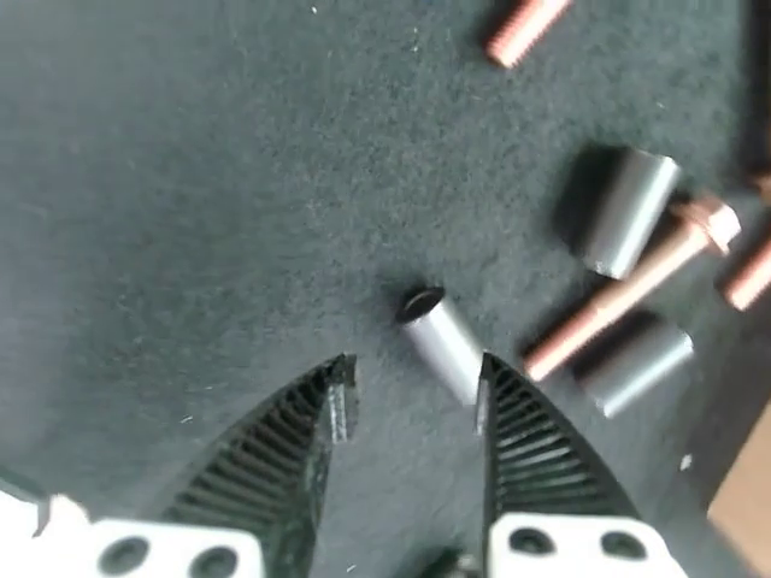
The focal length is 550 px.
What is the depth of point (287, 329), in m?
0.172
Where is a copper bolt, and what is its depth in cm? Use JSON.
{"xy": [627, 283], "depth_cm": 17.3}
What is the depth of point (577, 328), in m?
0.177
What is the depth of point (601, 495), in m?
0.088
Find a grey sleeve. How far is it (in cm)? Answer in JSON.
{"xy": [440, 343], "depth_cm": 16.6}
